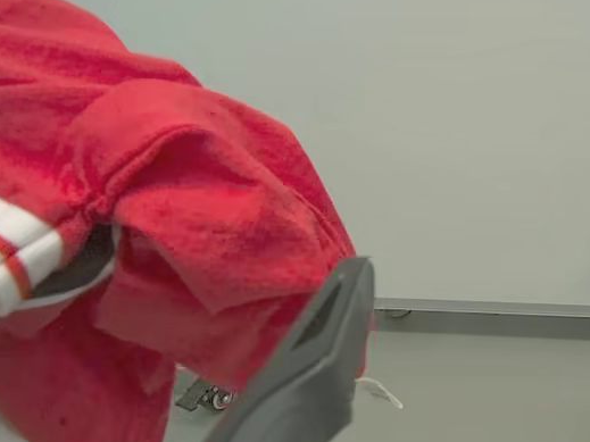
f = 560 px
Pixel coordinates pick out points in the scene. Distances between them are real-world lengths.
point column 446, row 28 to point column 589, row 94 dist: 163 millimetres
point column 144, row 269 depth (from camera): 177 millimetres
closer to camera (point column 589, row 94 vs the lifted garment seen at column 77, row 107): the lifted garment seen at column 77, row 107
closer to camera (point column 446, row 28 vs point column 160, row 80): point column 160, row 80
